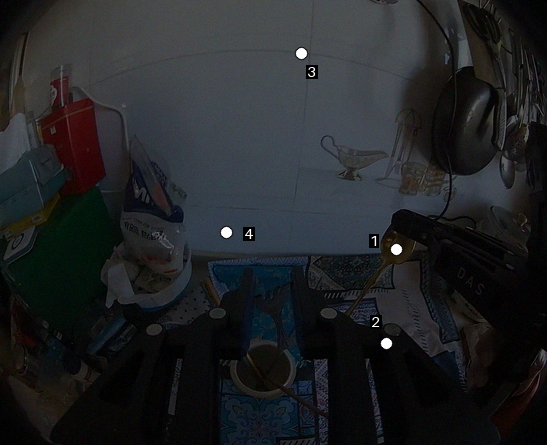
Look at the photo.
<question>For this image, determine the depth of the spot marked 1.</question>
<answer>0.157 m</answer>
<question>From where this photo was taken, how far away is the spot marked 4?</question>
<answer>0.452 m</answer>
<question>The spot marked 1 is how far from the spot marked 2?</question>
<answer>0.120 m</answer>
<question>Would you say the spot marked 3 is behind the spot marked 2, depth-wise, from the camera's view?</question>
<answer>yes</answer>
